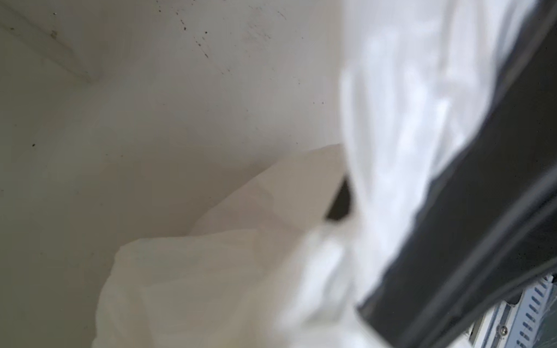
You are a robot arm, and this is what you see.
Judging from the image, how far is point 246,71 from point 226,86? Measure in mm. Answer: 23
Could you estimate how far point 17,330 is from the camera? Measure in mm. Answer: 282
Now find how far point 214,70 is from point 123,5. Measure in mm. Answer: 78
